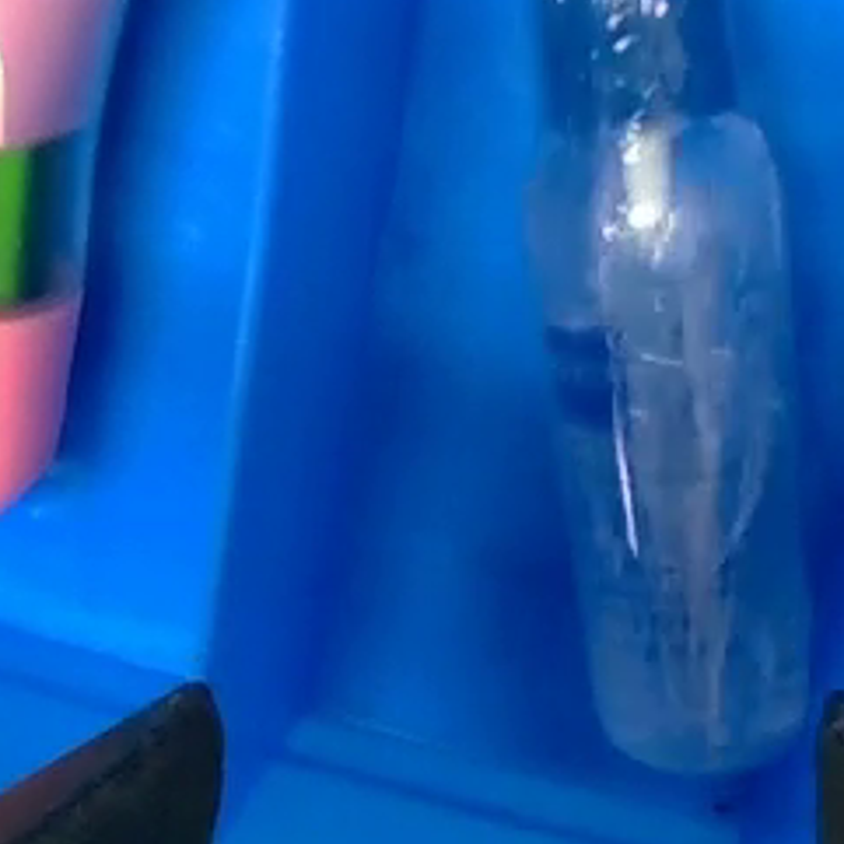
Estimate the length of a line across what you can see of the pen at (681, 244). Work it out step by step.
Actual span ≈ 3.3 cm
Endpoints: (535, 257), (786, 235)
Span in pixels = √((786 − 535)² + (257 − 235)²) = 252 px
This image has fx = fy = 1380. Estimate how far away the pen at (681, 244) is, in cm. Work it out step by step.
Depth = focal length × actual span / span in pixels = 1380 × 3.3 / 252 = 18.1 cm
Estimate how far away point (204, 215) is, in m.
0.204
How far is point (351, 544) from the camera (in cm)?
22.6
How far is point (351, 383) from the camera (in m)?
0.207
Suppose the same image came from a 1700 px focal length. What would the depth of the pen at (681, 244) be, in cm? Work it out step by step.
Depth = focal length × actual span / span in pixels = 1700 × 3.3 / 252 = 22.3 cm
